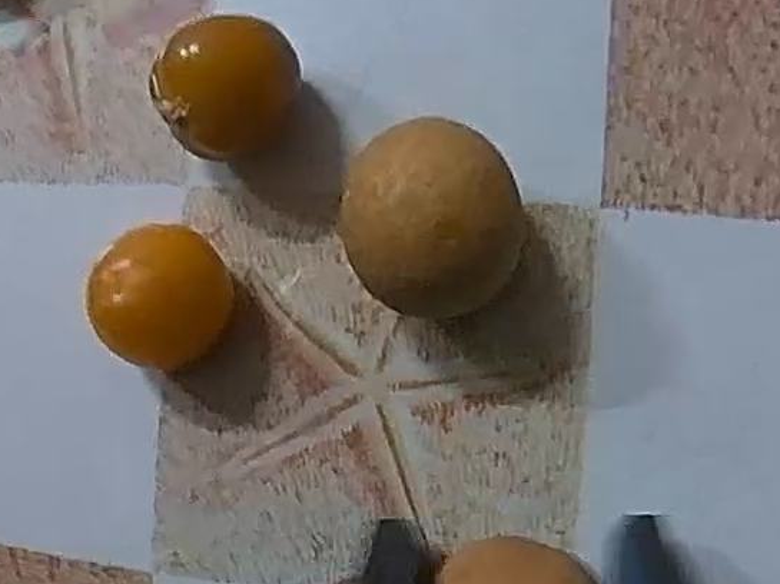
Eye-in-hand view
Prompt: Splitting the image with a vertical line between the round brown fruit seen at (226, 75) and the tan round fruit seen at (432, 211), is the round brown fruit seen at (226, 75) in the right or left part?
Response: left

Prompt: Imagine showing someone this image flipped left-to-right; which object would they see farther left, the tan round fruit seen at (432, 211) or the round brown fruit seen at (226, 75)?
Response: the tan round fruit

